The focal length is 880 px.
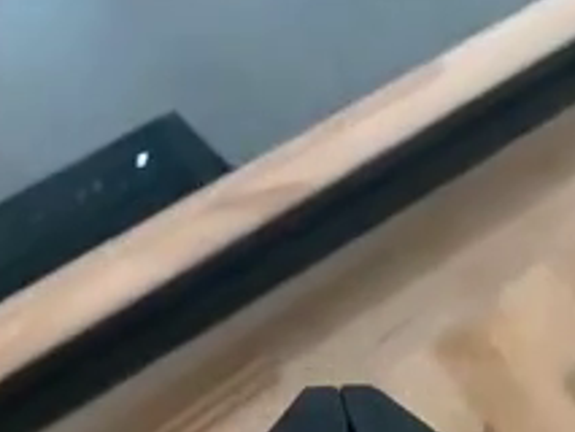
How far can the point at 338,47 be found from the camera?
50.87 inches

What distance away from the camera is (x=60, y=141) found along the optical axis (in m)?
1.184

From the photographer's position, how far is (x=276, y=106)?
124.7cm

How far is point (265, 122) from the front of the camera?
1236mm

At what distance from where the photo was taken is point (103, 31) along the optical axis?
125.2 centimetres

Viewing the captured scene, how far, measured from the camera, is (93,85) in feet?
4.004

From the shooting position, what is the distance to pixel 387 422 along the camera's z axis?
9.0cm

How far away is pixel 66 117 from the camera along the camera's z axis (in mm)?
1198
